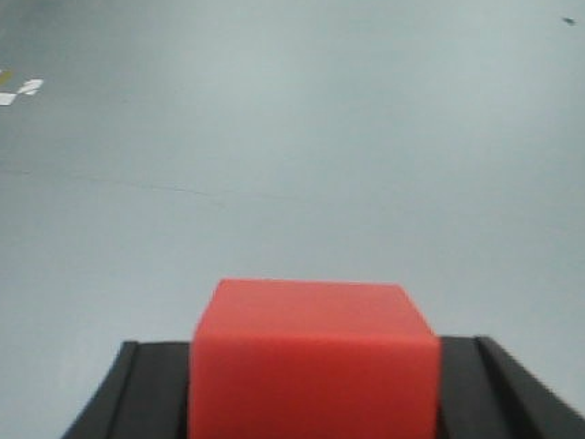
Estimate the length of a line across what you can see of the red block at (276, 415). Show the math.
True size ~ 3.6 cm
Edge pixels: (188, 415), (435, 415)
Size in the image = 435 - 188 = 247 px
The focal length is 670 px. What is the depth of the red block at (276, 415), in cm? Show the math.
Distance = focal length * true size / size in the image = 670 * 3.6 / 247 = 9.8 cm
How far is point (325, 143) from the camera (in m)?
1.521
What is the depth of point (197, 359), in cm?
9.7
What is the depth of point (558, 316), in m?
1.153
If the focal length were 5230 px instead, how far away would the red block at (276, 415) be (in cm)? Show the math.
Distance = focal length * true size / size in the image = 5230 * 3.6 / 247 = 76.2 cm
